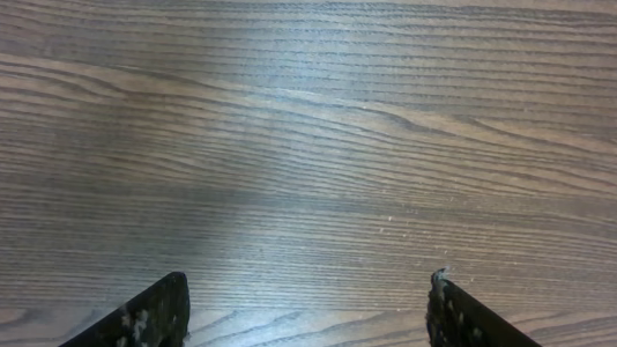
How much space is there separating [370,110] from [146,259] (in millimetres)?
187

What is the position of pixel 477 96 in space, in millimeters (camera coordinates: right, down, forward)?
(130, -59, 283)

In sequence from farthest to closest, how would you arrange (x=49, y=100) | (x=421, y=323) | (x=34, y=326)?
(x=421, y=323) > (x=34, y=326) > (x=49, y=100)

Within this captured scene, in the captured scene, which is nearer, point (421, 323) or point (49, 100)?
point (49, 100)

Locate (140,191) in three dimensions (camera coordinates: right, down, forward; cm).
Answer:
(-11.0, 1.2, 24.8)

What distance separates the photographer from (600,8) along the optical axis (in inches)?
11.34

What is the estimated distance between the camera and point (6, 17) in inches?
8.37

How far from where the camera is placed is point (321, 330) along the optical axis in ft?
0.98

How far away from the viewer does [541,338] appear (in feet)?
1.15

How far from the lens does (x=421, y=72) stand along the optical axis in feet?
0.89

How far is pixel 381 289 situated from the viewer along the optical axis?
30.2 cm

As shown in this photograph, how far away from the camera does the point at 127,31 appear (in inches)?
8.91

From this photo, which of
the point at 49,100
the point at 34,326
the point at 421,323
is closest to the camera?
the point at 49,100

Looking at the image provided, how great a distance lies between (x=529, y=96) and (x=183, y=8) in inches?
10.41

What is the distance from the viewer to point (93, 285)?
0.837 ft

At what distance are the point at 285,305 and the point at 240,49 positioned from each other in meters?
0.19

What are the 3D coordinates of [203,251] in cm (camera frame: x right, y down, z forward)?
(-7.3, 5.5, 26.6)

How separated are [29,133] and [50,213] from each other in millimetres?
51

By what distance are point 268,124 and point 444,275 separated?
0.19m

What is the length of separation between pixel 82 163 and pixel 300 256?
15.9 cm

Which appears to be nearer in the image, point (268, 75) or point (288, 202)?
point (268, 75)

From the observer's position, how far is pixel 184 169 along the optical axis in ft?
0.82
